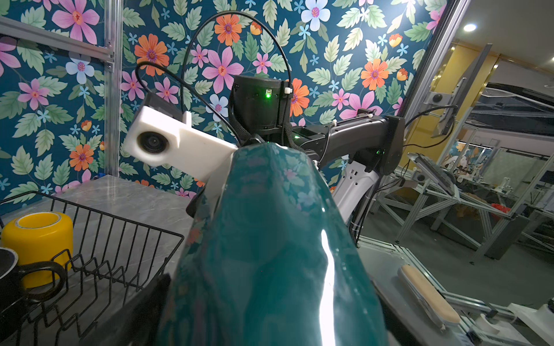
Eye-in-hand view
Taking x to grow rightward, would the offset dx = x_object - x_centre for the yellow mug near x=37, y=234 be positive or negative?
Negative.
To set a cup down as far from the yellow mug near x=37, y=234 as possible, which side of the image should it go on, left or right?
Right.
